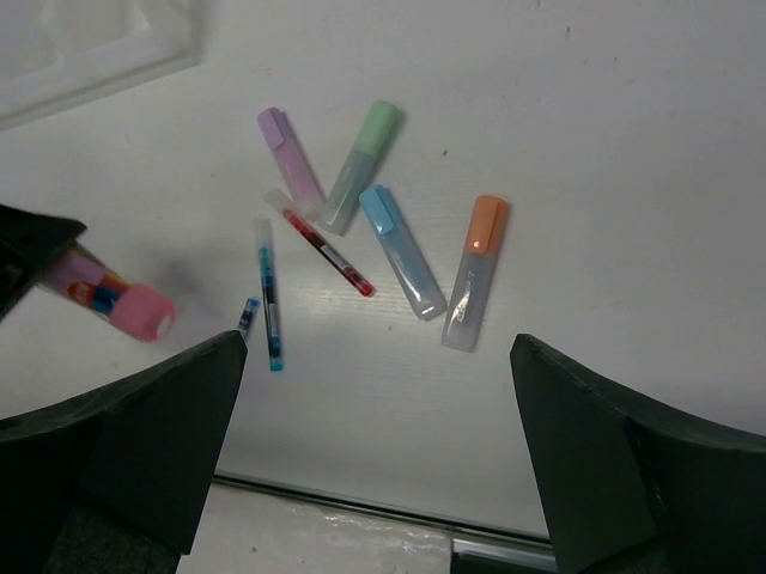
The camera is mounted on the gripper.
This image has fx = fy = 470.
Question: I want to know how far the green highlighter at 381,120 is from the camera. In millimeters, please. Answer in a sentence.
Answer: Relative to the camera, the green highlighter at 381,120 sits at a depth of 388 mm.

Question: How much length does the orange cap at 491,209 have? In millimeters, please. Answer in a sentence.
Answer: A ruler laid along the orange cap at 491,209 would read about 44 mm.

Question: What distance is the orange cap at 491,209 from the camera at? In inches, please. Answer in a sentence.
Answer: From the lens, the orange cap at 491,209 is about 13.5 in away.

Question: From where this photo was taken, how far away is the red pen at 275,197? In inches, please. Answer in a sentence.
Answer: The red pen at 275,197 has a depth from the camera of 17.0 in.

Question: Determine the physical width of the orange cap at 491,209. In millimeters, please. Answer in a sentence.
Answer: The breadth of the orange cap at 491,209 is about 26 mm.

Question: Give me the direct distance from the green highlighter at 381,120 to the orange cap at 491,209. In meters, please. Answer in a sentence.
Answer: Measured in 3D, the distance from the green highlighter at 381,120 to the orange cap at 491,209 is 0.124 m.

